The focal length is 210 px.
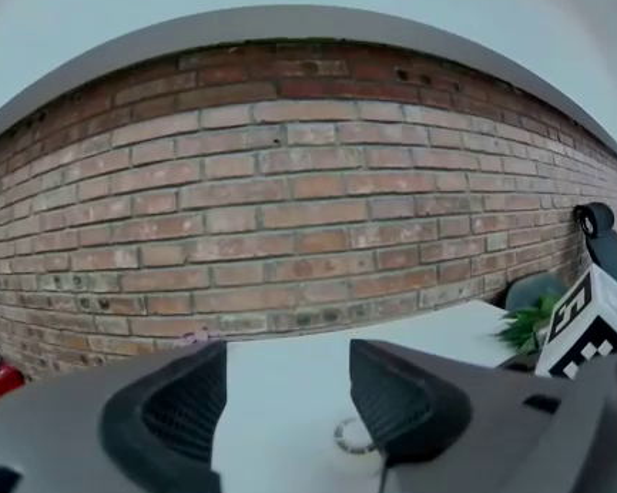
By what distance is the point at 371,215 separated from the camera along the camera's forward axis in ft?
1.54

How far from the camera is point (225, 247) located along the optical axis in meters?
0.43

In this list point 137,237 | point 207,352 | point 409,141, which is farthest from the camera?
point 409,141

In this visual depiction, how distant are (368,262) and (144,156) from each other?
0.57 meters

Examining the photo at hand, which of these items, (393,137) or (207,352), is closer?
(207,352)

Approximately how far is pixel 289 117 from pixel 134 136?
0.37m

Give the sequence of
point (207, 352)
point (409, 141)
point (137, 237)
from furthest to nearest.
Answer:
point (409, 141)
point (137, 237)
point (207, 352)

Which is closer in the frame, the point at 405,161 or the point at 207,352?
the point at 207,352

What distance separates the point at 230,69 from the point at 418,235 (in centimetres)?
59.3

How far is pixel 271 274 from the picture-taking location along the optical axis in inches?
17.72

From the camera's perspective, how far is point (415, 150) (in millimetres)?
469

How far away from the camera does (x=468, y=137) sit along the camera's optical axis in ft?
1.60

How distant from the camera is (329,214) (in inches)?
17.89

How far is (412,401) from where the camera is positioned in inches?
2.18

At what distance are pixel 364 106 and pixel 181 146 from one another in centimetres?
42.5

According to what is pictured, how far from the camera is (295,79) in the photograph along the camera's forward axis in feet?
1.34

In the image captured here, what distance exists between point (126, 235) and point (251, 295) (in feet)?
1.07

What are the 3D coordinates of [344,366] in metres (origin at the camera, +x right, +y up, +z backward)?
(0.066, -0.215, -0.357)

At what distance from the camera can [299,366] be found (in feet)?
1.20

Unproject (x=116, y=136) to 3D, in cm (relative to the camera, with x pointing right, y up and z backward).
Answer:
(-45.6, 26.5, -36.0)

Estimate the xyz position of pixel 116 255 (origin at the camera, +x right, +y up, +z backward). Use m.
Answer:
(-0.450, -0.026, -0.392)

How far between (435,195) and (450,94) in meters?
0.31

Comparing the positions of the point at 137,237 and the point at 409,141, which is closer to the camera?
the point at 137,237
